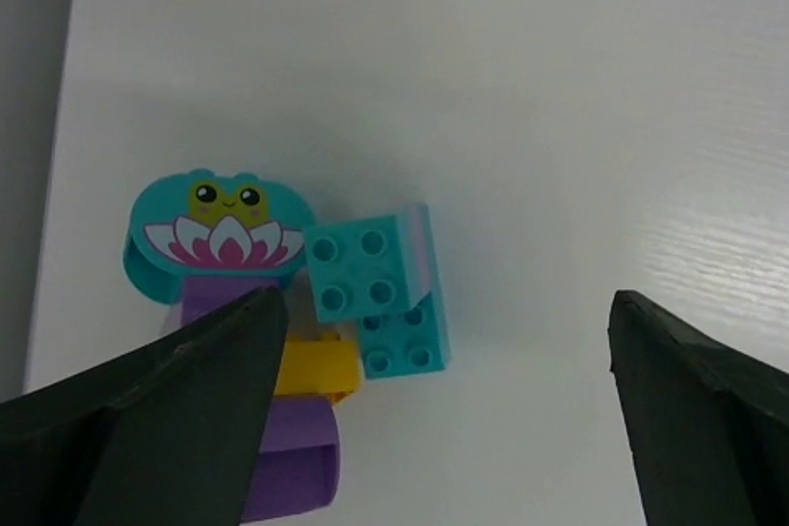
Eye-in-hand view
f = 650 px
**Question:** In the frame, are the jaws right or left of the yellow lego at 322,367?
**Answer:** right

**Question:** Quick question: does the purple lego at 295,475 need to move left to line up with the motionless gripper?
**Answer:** no

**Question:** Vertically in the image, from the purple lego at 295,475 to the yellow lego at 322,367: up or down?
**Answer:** up

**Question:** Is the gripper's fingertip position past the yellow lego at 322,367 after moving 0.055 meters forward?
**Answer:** yes

